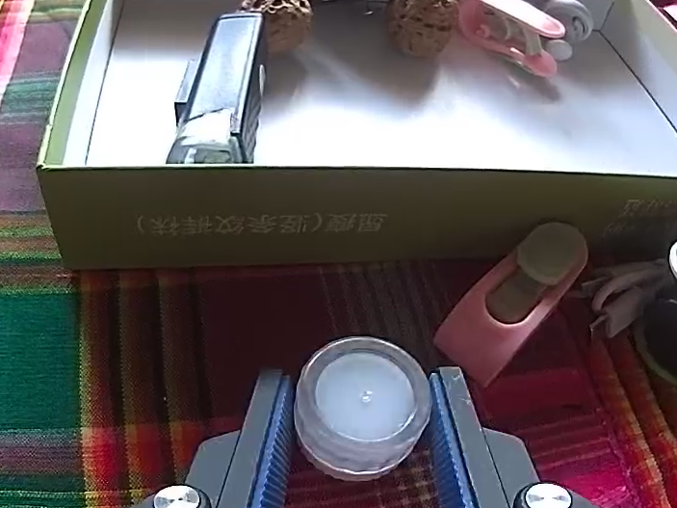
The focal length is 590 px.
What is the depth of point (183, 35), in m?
0.211
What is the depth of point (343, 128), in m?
0.194
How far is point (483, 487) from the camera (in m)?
0.082
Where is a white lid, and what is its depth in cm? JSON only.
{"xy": [361, 395], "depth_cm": 11.5}
